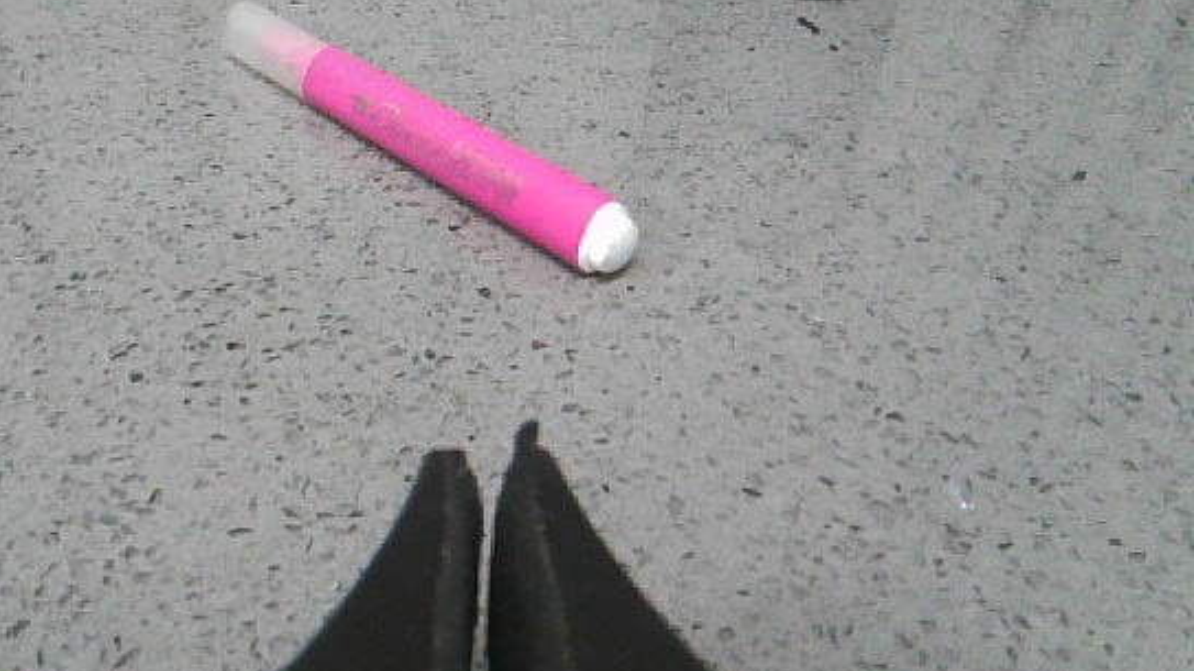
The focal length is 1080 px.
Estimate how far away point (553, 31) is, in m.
0.32
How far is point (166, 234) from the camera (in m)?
0.23
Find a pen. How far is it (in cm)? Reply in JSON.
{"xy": [570, 218], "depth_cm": 21.8}
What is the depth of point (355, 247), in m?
0.23
